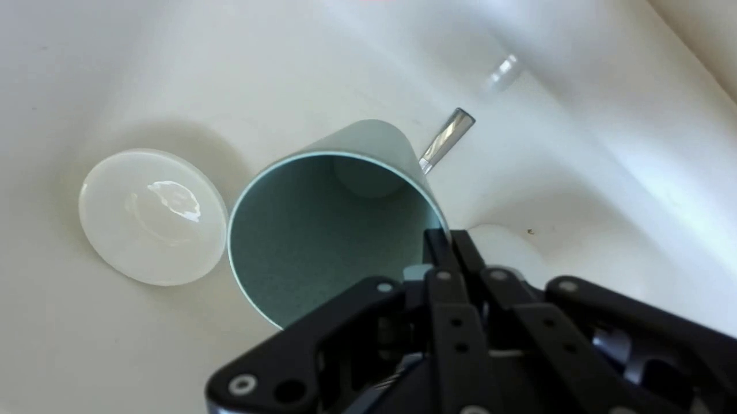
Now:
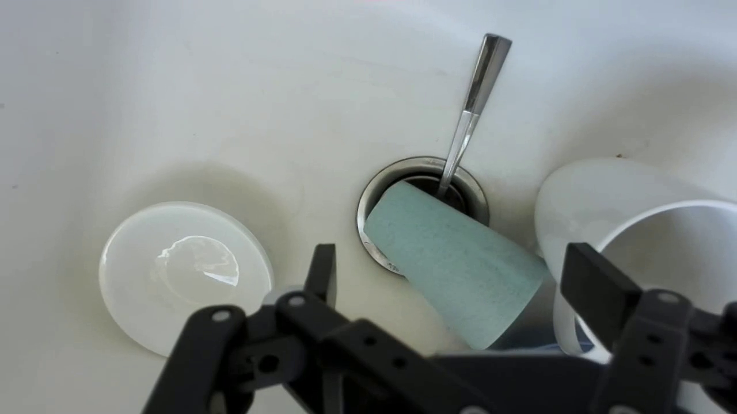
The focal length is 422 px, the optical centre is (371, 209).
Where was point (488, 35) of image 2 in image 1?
[459, 109]
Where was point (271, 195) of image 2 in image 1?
[245, 172]
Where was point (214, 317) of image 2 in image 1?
on the gripper
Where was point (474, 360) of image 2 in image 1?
on the gripper
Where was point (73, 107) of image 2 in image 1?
[94, 54]
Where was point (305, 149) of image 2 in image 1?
[285, 144]
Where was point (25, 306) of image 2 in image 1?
[9, 209]
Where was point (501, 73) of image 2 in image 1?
[460, 139]
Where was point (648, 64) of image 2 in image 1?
[569, 173]
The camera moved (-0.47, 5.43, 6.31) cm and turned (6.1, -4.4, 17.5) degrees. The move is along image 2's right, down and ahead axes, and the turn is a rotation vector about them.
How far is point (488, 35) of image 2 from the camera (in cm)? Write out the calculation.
Same point in image 1: (459, 109)
Lens distortion: small
With the camera's turn undone = (459, 109) rotated by (-6.1, 4.4, -17.5) degrees = (463, 127)
Shift in y = 127 − 35 = 92 px
Pixels from centre = 127 − 209 = -82 px
Depth = (focal length × move down − pixels from centre × move ahead) / shift = (422 × 5.43 − (-82) × 6.31) / 92 = (2291.46 − (-517.42)) / 92 = 2808.88 / 92 = 30.5 cm
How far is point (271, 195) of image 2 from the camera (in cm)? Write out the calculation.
Same point in image 1: (245, 172)
Lens distortion: small
With the camera's turn undone = (245, 172) rotated by (-6.1, 4.4, -17.5) degrees = (281, 251)
Shift in y = 251 − 195 = 56 px
Pixels from centre = 251 − 209 = 42 px
Depth = (focal length × move down − pixels from centre × move ahead) / shift = (422 × 5.43 − 42 × 6.31) / 56 = (2291.46 − 265.02) / 56 = 2026.44 / 56 = 36.2 cm
